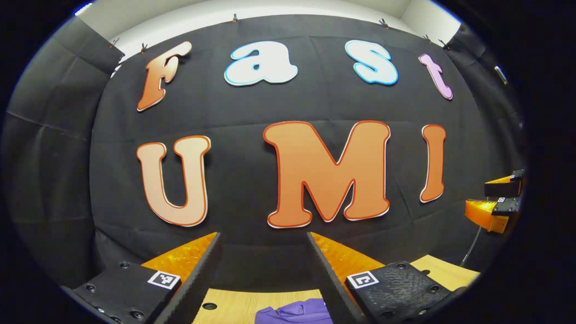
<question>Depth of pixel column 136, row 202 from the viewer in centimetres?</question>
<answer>45.9</answer>
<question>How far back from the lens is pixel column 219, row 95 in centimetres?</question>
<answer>48.1</answer>
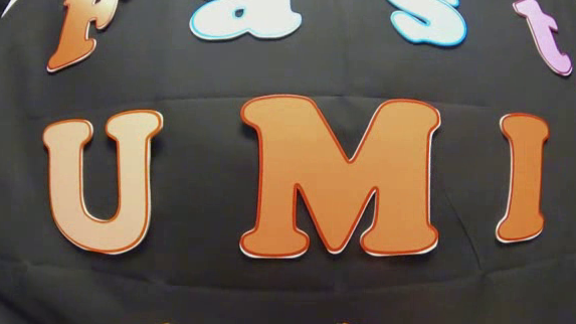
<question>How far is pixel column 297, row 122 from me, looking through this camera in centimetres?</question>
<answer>61.0</answer>
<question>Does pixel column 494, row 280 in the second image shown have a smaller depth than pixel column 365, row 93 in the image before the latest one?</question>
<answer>No</answer>
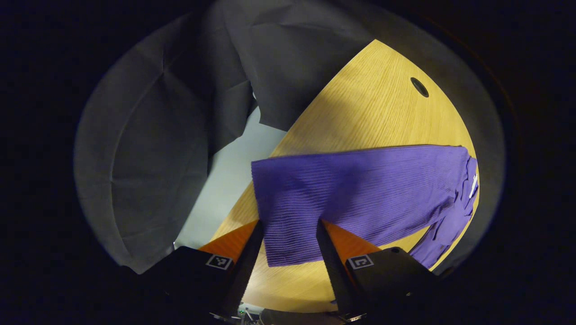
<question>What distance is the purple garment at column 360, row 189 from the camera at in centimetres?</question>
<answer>13.5</answer>
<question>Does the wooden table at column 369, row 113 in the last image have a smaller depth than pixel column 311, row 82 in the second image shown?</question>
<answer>Yes</answer>
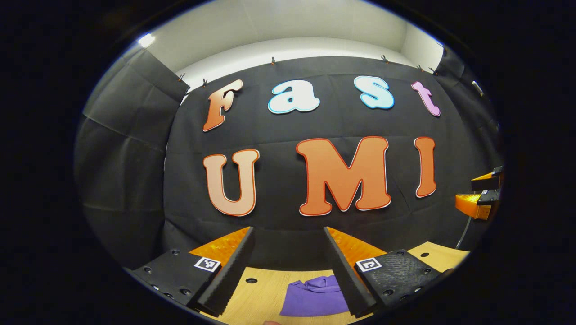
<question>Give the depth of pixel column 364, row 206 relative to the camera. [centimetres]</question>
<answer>47.3</answer>
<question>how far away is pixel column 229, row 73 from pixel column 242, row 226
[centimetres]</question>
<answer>112.6</answer>
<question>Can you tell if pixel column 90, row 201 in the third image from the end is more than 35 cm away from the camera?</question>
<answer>Yes</answer>
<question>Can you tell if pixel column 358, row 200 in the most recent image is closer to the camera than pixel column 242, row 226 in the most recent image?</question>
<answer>Yes</answer>
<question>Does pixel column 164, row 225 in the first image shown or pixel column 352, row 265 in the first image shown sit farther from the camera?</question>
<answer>pixel column 164, row 225 in the first image shown</answer>
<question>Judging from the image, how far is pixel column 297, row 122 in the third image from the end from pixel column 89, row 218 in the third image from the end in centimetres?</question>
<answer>51.0</answer>
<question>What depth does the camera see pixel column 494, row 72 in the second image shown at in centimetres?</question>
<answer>62.9</answer>
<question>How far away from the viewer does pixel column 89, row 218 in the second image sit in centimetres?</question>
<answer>60.5</answer>
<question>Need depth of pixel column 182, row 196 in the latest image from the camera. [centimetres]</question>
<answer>63.5</answer>
